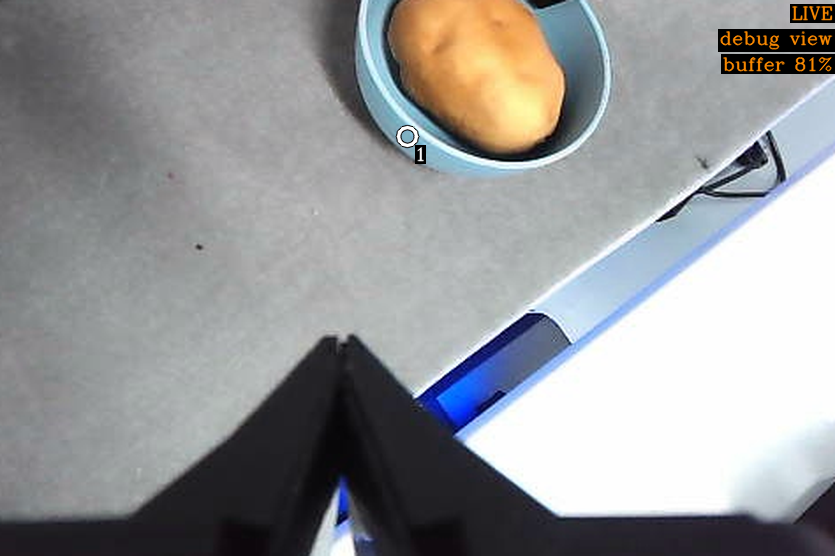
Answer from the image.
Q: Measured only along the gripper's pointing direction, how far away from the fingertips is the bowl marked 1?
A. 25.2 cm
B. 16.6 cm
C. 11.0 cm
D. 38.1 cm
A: A. 25.2 cm
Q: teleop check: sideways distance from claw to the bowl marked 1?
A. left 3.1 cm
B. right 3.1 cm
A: B. right 3.1 cm
